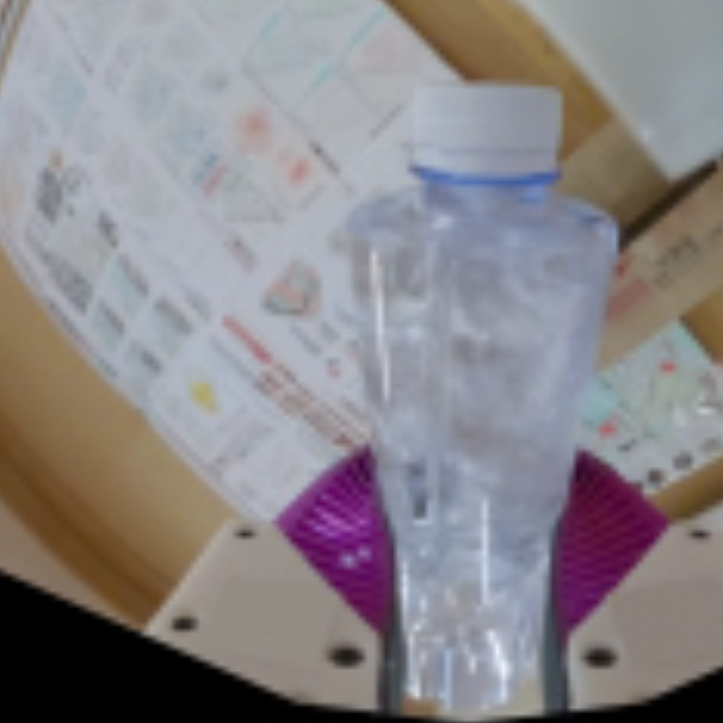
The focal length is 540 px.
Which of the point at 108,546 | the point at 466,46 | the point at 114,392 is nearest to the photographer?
the point at 466,46

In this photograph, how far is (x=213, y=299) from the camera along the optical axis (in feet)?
3.403

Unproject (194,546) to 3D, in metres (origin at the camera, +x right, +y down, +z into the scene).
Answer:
(-0.598, 0.667, 1.742)

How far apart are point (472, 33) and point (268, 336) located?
2.162 ft

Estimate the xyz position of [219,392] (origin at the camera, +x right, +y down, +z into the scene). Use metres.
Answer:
(-0.322, 0.080, 1.196)

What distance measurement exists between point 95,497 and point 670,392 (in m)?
1.942

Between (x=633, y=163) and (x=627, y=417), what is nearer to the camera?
(x=633, y=163)

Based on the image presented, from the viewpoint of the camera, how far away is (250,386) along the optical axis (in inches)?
44.93

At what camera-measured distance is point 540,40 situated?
58.6cm

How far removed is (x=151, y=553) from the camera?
1.952m

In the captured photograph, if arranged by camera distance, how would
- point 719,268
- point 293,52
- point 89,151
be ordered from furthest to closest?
point 89,151
point 293,52
point 719,268

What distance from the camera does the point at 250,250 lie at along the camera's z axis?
3.070ft

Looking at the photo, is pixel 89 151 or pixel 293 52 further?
pixel 89 151

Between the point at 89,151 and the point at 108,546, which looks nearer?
the point at 89,151

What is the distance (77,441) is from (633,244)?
1.773 metres

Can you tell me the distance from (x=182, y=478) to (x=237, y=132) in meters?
1.037

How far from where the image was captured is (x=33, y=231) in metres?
1.170

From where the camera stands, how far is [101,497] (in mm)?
1828

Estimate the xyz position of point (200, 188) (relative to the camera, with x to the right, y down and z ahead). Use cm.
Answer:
(-29.5, -28.8, 89.8)

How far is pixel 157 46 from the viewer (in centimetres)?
76.9

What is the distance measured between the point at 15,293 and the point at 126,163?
752 millimetres

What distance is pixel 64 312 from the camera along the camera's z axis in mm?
1289

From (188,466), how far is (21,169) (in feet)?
2.883
